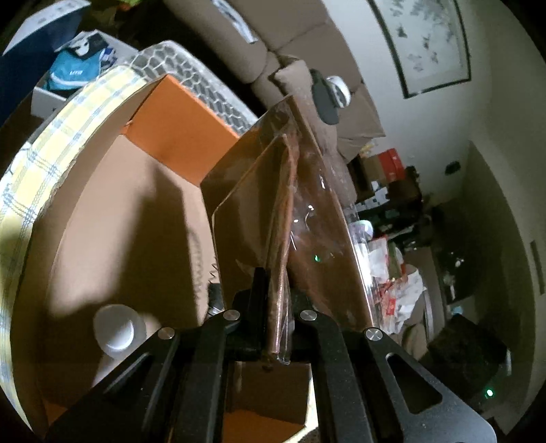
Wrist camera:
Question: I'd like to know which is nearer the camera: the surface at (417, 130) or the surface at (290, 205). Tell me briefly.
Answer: Going with the surface at (290, 205).

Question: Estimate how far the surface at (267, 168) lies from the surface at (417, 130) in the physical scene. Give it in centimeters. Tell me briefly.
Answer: Best guess: 259.3 cm.

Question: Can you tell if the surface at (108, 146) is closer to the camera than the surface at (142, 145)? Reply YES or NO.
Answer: YES

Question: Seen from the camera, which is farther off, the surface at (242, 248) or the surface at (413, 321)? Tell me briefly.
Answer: the surface at (413, 321)

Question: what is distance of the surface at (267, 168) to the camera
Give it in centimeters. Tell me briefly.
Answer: Somewhere near 12.5 cm.

